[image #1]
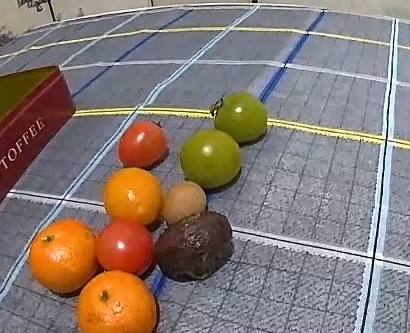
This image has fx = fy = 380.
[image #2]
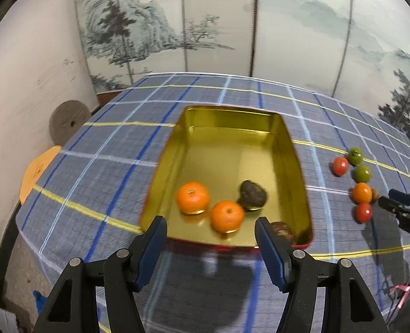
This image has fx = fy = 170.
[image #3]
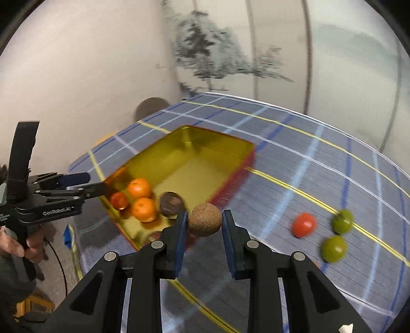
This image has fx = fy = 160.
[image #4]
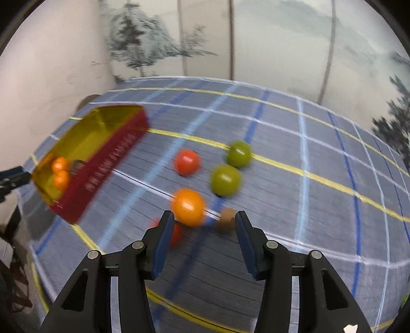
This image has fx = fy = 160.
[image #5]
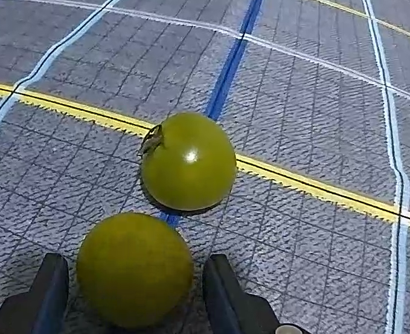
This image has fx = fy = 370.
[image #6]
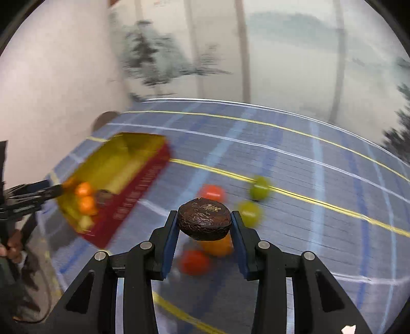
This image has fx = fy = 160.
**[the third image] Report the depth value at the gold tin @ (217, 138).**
306 millimeters

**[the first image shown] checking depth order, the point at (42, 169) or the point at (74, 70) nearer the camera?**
the point at (42, 169)

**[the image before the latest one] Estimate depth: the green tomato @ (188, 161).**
129 millimeters

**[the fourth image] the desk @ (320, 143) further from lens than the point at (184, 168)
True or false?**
true

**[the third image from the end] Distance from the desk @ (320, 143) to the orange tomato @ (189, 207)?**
279 millimeters

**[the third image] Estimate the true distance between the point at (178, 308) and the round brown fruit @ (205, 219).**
129 millimeters

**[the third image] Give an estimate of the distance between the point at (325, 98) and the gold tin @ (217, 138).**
696 millimeters

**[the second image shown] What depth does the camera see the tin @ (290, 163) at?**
227 millimeters

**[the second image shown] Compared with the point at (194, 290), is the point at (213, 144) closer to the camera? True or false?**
false

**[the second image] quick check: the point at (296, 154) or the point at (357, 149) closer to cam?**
the point at (296, 154)

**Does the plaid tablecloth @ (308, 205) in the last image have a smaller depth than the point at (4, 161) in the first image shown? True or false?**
true

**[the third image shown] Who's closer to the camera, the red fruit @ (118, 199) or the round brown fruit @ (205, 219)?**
the round brown fruit

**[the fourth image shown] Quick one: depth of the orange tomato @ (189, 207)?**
147 millimeters

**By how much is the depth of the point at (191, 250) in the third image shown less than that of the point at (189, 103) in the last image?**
381 millimeters

